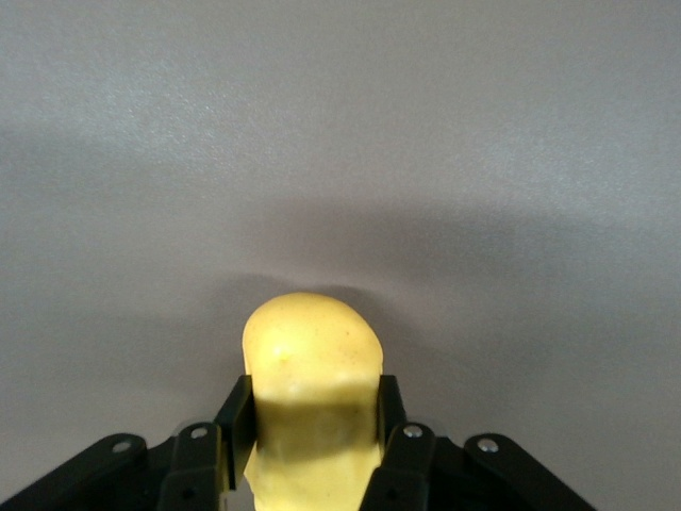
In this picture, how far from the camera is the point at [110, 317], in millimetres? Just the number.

193

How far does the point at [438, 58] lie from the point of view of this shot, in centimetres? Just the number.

17.4

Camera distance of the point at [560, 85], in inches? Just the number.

7.0

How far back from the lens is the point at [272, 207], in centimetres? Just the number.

18.5

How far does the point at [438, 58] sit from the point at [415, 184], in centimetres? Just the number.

5.4

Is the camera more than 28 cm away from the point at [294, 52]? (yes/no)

No

